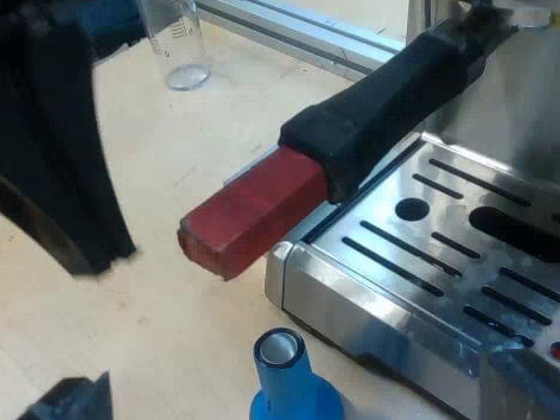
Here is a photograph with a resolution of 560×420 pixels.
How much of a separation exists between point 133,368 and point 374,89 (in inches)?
9.81

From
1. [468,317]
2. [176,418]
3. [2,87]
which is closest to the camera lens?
[2,87]

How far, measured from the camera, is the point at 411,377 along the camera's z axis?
363mm

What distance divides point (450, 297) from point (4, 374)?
0.889 feet

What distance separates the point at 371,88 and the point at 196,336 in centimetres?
23.2

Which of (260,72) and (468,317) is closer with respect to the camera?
(468,317)

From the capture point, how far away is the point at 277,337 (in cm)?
34.1

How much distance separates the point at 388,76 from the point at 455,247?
0.481ft

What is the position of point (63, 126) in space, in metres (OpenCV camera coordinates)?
(-0.061, -0.023, 0.206)

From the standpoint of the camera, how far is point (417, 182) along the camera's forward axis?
42.2 centimetres

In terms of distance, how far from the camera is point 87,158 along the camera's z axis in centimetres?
21.3

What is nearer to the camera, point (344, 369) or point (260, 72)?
point (344, 369)

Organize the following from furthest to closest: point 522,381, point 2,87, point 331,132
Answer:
point 331,132, point 2,87, point 522,381

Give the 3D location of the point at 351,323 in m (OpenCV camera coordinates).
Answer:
(0.038, 0.060, 0.378)

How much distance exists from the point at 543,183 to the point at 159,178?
0.925 feet

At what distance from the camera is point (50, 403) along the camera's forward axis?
95mm

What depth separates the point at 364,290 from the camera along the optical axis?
1.217 feet

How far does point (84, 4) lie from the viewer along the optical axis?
0.222 meters

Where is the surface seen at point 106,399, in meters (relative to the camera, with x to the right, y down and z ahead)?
(-0.026, 0.028, 0.106)

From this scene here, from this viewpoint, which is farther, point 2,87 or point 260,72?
point 260,72

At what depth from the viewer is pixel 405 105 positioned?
257mm

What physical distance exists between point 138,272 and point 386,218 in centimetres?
17.8

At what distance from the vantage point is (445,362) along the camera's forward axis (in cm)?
33.8
